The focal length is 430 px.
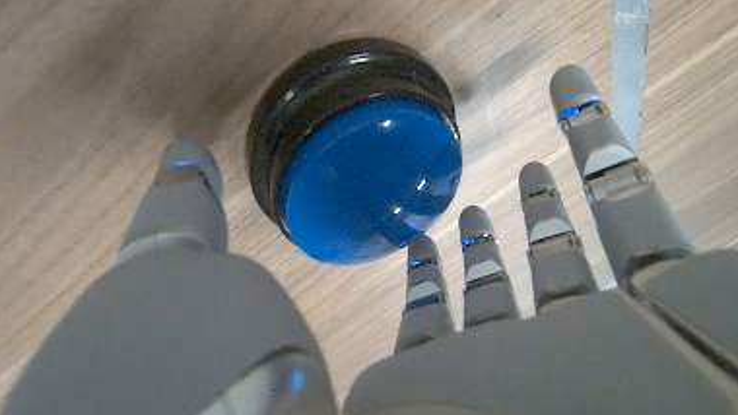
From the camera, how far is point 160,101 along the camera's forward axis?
143 mm

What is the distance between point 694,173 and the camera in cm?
32.9

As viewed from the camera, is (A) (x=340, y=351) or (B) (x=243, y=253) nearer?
(B) (x=243, y=253)

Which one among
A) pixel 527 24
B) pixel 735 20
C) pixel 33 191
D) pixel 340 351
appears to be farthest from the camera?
pixel 340 351

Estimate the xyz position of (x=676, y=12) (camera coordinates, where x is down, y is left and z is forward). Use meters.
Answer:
(-0.086, -0.148, 0.207)

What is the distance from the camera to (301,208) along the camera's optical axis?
6.04 inches

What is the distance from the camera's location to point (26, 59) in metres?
0.122

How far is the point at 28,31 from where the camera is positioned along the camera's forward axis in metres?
0.118

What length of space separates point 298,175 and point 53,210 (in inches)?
3.57

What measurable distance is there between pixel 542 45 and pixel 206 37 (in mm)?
139

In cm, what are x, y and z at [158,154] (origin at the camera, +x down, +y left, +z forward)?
(-1.8, 7.6, 15.5)

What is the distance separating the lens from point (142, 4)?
124 millimetres

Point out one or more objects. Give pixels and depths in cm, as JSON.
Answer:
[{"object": "blue button", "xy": [360, 171], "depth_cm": 15.1}]

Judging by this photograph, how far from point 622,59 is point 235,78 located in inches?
7.33

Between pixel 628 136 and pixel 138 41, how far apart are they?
263 mm

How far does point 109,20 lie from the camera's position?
0.123 meters

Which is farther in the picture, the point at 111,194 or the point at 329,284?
the point at 329,284

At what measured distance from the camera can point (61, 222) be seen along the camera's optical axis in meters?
0.159
